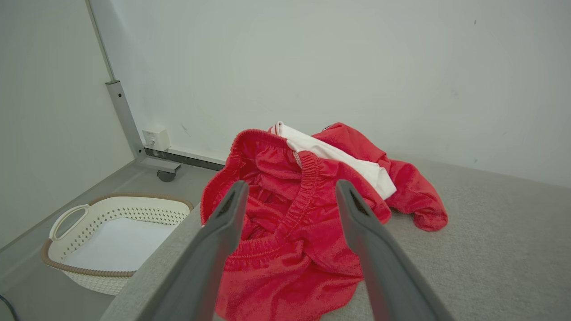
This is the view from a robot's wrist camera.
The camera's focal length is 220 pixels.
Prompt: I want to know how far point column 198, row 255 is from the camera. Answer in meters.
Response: about 0.066 m

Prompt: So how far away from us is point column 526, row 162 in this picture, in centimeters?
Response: about 56.3 cm

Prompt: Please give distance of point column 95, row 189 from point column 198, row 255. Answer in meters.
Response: about 0.872 m

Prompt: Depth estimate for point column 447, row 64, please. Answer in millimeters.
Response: about 507 mm

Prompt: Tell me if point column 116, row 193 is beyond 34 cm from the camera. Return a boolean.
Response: true

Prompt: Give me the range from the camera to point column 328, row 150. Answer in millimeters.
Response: about 225 mm

